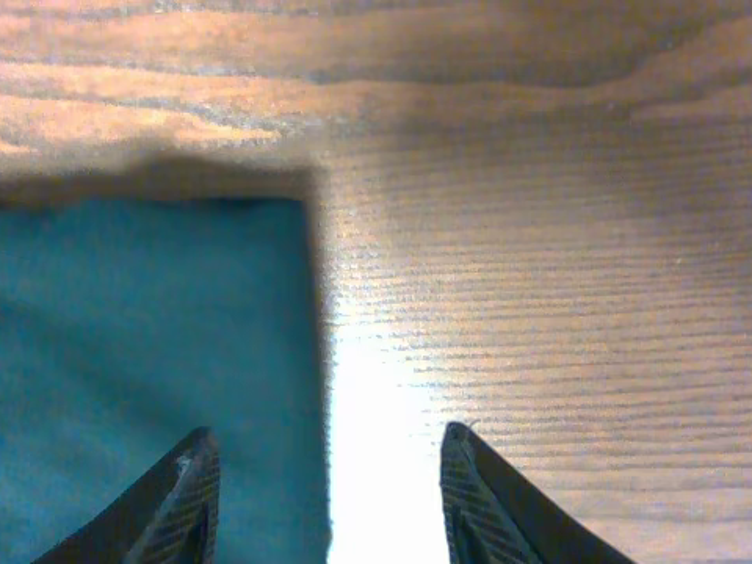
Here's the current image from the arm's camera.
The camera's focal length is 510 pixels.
**Question:** Is 70 mm more than the distance from the fingertips to the navy cloth located at (x=74, y=331)? True or false?
**Answer:** False

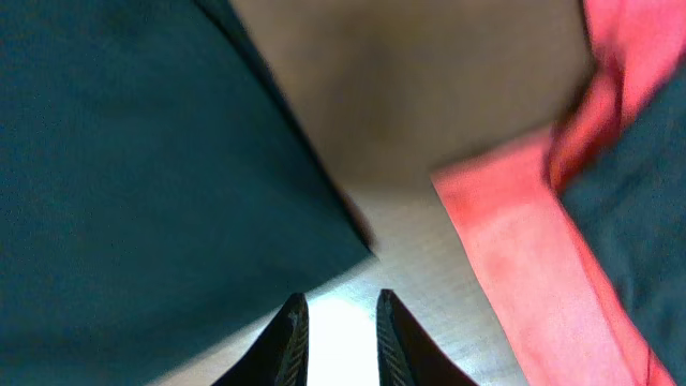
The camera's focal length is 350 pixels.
**Question:** Is 60 mm more than the distance from the fingertips to the navy cloth located at (x=175, y=220)? True or false?
**Answer:** False

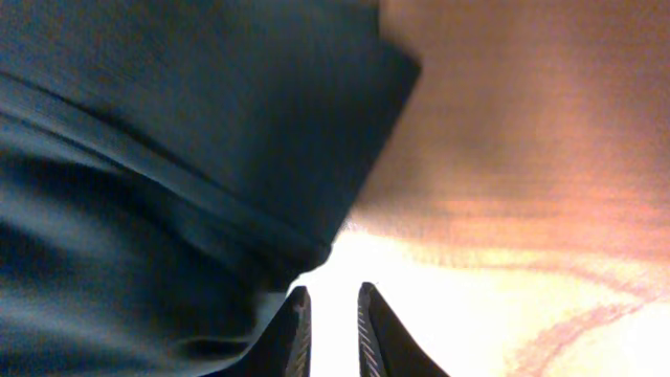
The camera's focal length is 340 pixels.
**Question:** Is 62 mm more than the distance from the fingertips to the navy cloth located at (x=199, y=113)? True or false?
**Answer:** False

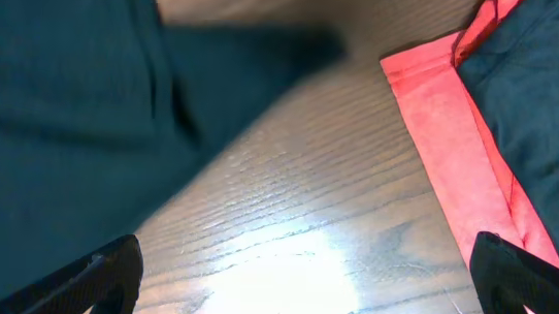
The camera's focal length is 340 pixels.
**Question:** Is 100 mm more than the distance from the fingertips to the navy cloth located at (x=119, y=96)? True or false?
**Answer:** False

